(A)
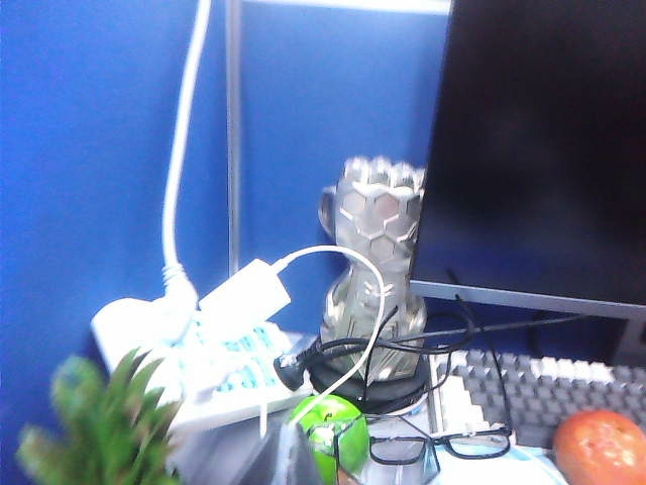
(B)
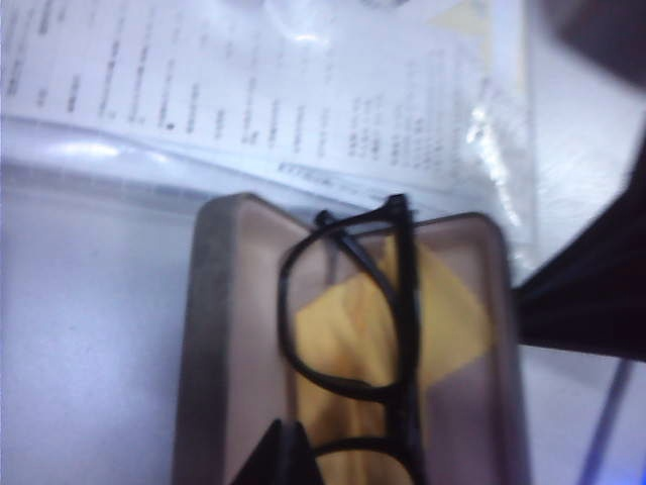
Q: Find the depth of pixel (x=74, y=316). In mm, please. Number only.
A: 159
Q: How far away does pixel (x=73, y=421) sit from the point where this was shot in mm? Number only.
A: 153
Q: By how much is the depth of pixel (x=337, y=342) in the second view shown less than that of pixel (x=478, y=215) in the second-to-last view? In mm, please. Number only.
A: 249
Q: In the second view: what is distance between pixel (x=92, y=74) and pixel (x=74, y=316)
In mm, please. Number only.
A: 88
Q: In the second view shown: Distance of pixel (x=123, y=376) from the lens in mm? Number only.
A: 160
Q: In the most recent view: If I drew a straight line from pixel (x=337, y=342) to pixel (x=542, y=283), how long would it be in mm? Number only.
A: 71
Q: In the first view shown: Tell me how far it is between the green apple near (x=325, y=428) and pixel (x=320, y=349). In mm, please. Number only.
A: 88
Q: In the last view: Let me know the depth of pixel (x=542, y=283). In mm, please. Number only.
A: 150
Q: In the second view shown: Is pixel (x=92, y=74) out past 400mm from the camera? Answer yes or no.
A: No
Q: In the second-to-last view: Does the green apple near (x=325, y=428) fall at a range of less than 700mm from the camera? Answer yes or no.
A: Yes
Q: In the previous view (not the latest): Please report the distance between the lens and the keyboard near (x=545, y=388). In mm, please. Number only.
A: 517
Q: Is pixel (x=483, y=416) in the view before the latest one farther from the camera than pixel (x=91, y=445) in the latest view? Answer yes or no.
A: Yes
